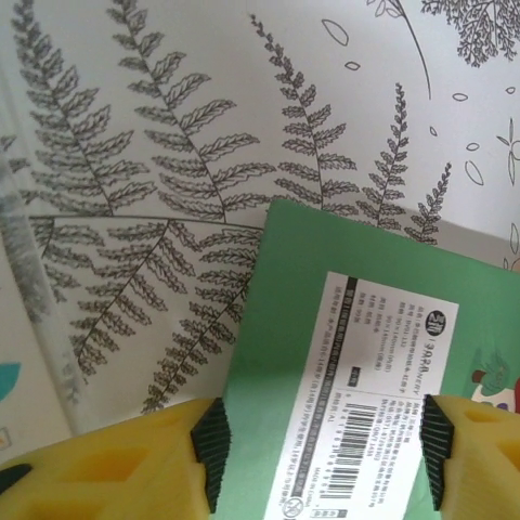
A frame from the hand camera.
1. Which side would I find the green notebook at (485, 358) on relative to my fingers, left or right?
Right.
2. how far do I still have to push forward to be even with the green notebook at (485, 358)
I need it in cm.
~2.8 centimetres.
